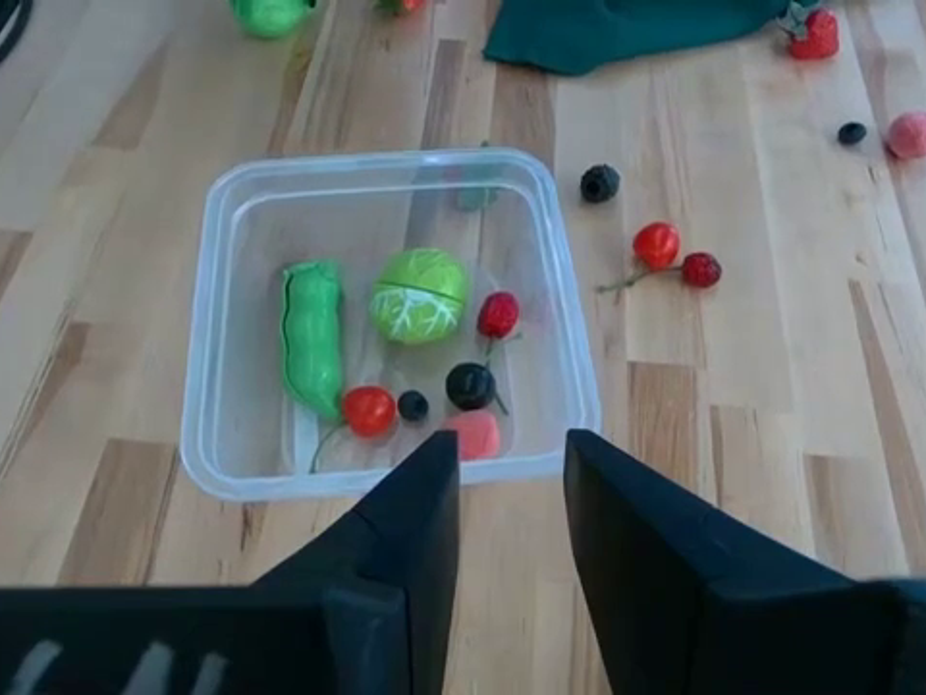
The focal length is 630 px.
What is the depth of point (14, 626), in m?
0.036
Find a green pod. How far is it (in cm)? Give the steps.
Location: (311, 338)
Edges: (310, 261), (314, 412)
Span in the image = √((314 − 310)² + (412 − 261)²) = 151 px
True span ≈ 8.0 cm
Distance = focal length × true span / span in the image = 630 × 8.0 / 151 = 33.4 cm
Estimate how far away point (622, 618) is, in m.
0.078
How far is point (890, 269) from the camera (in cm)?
37.4
